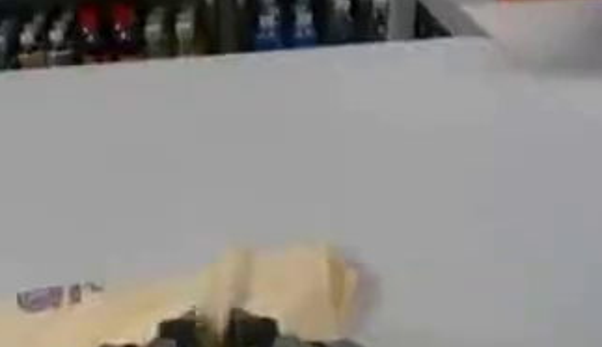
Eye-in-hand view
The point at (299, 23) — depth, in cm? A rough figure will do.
138 centimetres.

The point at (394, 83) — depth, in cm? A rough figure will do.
56 centimetres.

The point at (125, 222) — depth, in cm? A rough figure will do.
38 centimetres.

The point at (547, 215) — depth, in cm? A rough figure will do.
39 centimetres.

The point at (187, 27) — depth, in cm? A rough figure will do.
136 centimetres.

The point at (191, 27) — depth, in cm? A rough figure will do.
136 centimetres.

